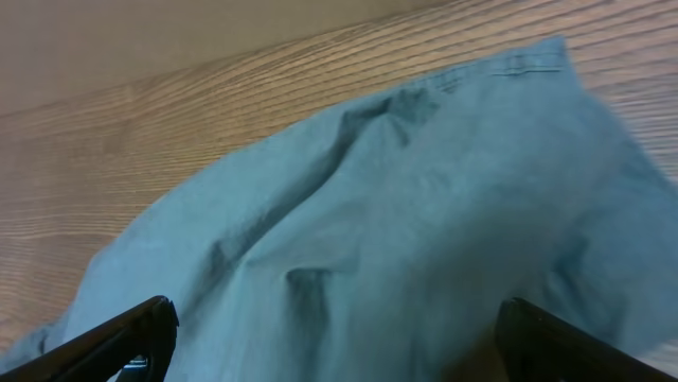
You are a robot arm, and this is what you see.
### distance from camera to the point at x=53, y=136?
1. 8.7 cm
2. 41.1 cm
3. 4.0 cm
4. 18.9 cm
2

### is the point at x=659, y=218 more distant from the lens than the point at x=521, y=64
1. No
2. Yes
1

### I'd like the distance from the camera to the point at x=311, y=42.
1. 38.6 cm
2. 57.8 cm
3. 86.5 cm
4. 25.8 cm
4

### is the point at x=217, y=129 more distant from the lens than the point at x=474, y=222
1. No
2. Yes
2

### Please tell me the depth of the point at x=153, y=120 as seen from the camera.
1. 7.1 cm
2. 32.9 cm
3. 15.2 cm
2

